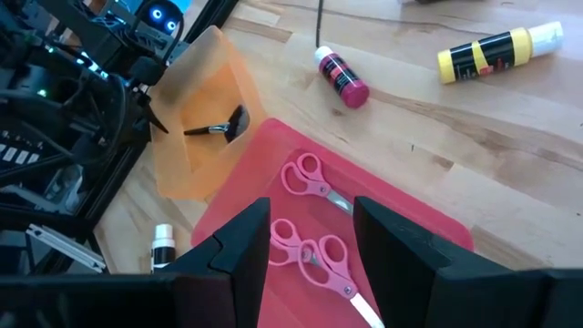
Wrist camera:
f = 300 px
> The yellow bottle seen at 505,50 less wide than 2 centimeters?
No
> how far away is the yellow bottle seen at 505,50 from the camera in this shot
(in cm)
27.4 centimeters
